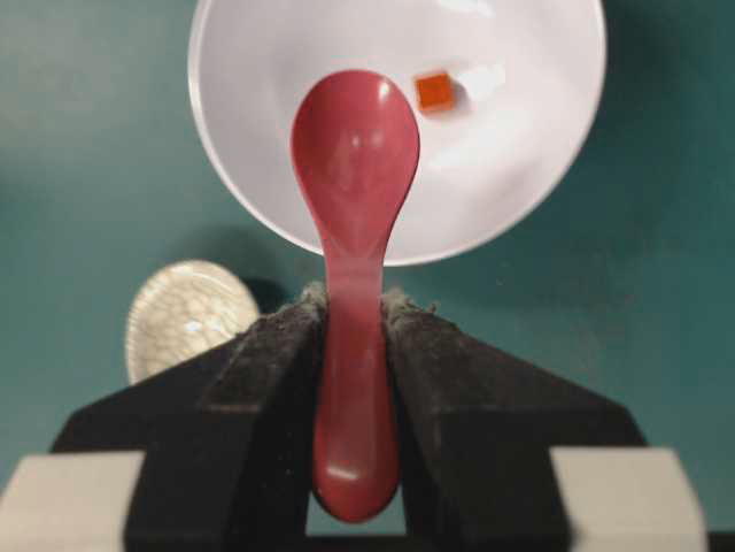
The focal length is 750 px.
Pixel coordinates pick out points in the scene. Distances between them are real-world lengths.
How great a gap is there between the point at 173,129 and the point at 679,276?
24.9cm

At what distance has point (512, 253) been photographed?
0.344 m

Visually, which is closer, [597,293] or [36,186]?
[597,293]

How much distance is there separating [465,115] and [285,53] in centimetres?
8.5

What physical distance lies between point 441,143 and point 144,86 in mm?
153

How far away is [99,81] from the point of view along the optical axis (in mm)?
376

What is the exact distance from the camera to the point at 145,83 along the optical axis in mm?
373

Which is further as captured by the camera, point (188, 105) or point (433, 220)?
point (188, 105)

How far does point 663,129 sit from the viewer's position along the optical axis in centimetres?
33.7

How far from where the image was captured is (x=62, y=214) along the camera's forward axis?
37.7 cm

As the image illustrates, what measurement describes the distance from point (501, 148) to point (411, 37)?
69 millimetres

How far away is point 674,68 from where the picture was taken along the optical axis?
0.337 m

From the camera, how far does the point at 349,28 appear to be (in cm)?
34.1

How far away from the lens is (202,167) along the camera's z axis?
14.43 inches

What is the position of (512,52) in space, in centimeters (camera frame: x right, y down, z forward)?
(6.6, -10.2, 32.5)

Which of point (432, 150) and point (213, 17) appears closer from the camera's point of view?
point (213, 17)

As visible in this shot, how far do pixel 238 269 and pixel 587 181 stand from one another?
0.554 feet

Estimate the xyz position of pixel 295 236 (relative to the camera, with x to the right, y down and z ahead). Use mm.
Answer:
(-26, -19, 288)

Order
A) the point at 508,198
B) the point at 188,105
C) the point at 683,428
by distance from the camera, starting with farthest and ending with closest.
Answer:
the point at 188,105, the point at 683,428, the point at 508,198

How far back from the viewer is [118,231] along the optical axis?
1.220 ft

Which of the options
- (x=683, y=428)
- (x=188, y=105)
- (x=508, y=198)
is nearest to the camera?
(x=508, y=198)

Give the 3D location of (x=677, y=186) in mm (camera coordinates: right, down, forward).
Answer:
(142, -45, 336)

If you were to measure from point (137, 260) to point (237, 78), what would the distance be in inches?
4.35
